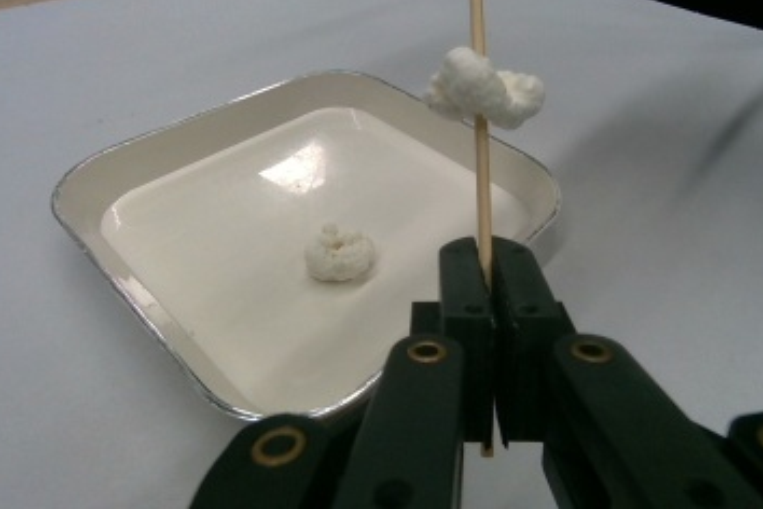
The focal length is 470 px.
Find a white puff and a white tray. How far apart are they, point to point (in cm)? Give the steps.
White puff: at (339, 255), depth ~ 16.3 cm
White tray: at (192, 208), depth ~ 19.0 cm
Gap in the image plane ~ 6.8 cm
Depth gap = 19.0 - 16.3 = 2.7 cm
Total distance = sqrt(gap in the image plane**2 + depth gap**2) = sqrt(6.8**2 + 2.7**2) = 7.3 cm
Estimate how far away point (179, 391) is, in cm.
13.8
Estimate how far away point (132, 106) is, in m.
0.242
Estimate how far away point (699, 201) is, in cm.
21.8
